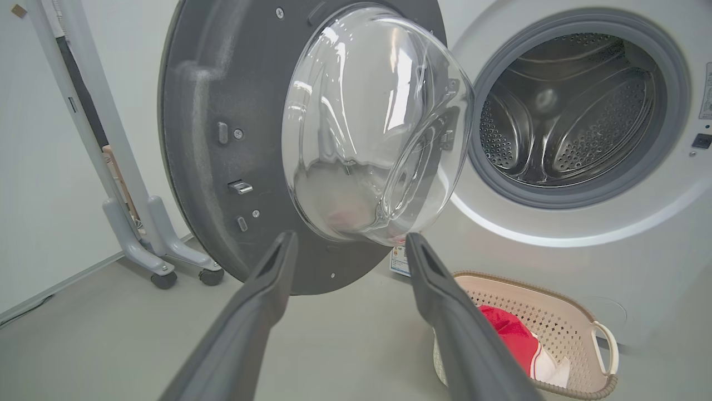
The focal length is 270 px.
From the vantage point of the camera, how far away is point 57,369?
1.256 feet

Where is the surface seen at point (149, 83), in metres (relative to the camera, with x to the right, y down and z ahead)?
(-0.432, -0.271, 0.552)

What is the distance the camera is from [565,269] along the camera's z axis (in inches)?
20.30

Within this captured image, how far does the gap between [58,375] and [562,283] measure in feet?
2.836

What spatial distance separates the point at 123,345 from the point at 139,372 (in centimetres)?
6.3

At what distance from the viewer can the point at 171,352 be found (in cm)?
46.1

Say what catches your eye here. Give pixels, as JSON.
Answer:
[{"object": "door", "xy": [222, 83]}, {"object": "grey wheeled stand", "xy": [151, 233]}]

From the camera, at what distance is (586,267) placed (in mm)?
499

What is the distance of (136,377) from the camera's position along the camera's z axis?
413 millimetres

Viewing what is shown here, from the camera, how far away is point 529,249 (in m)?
0.536

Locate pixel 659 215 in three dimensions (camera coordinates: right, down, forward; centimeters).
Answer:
(49.7, 0.4, 42.6)

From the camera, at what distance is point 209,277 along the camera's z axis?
60.9cm

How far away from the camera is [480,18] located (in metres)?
0.414
